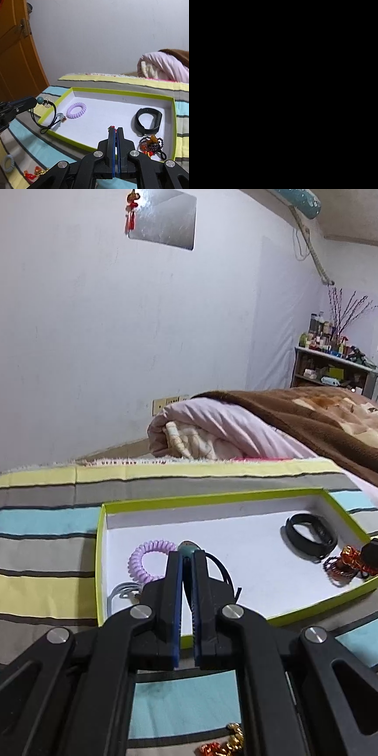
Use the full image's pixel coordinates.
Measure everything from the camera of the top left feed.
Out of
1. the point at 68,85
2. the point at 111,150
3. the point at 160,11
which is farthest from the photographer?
the point at 160,11

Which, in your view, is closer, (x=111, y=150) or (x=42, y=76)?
(x=111, y=150)

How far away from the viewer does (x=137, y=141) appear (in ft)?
0.59

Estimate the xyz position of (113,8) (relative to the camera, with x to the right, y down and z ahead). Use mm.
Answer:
(144, -886, 927)

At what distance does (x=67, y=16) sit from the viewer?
0.99 m

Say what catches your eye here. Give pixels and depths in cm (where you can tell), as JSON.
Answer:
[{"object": "black cord hair tie", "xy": [50, 116]}, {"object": "red-gold charm", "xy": [36, 172], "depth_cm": 16.5}, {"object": "dark bead bracelet", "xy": [150, 143]}, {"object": "purple coil tie", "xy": [76, 110]}, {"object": "black fitness band", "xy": [148, 121]}, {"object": "blue coil tie", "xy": [9, 163]}]

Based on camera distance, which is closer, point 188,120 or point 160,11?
point 188,120

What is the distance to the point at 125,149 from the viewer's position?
3.17 inches

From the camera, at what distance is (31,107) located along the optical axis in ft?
0.55

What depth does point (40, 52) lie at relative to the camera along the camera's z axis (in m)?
1.22

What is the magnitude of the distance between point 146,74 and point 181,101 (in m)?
0.37

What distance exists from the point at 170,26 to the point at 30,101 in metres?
1.49

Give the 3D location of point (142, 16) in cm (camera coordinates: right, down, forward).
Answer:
(46.4, -85.1, 94.4)

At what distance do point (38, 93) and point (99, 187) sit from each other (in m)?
1.16

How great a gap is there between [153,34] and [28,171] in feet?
4.76

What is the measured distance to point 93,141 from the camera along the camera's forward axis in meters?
0.20

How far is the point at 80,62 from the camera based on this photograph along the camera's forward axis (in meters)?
1.29

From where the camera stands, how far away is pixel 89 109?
0.28m
